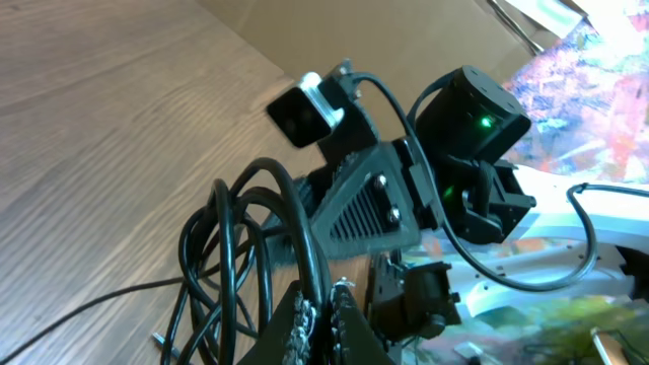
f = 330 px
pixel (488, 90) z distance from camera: 9.5 inches
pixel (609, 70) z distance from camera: 29.7 inches
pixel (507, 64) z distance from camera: 30.7 inches
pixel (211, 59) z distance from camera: 28.6 inches
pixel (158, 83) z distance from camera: 23.1 inches
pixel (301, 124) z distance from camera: 9.0 inches
